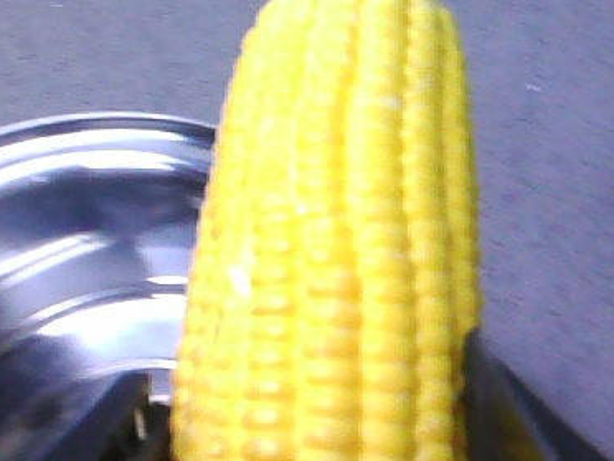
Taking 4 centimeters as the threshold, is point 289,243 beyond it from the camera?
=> yes
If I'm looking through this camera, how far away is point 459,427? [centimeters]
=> 9.7 centimeters
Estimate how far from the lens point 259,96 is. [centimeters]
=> 11.4 centimeters
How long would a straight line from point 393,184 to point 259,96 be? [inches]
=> 0.9 inches
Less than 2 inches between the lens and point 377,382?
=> no
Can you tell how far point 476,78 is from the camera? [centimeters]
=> 49.6 centimeters
